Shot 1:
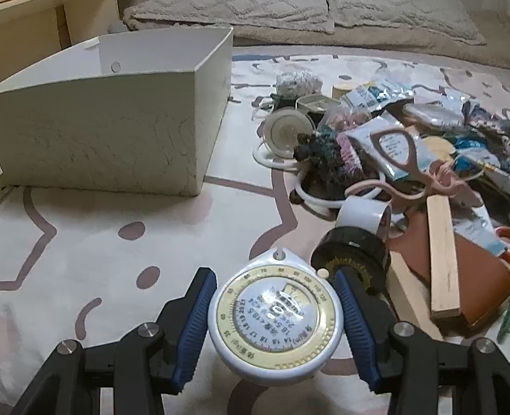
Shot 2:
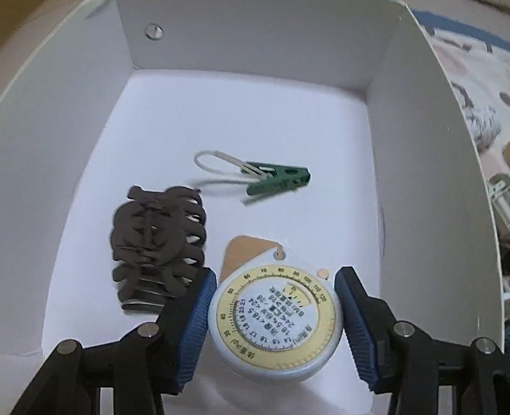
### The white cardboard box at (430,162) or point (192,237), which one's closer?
the white cardboard box at (430,162)

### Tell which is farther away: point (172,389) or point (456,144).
point (456,144)

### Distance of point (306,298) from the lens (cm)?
approximately 10 cm

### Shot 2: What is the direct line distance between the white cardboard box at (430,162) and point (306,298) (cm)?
approximately 11 cm

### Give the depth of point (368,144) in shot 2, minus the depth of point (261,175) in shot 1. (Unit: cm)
-4 cm

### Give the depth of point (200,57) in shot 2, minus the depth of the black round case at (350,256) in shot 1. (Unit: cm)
10 cm

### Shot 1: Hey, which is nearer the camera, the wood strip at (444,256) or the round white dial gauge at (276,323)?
the round white dial gauge

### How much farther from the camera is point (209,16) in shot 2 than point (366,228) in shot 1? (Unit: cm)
5 cm

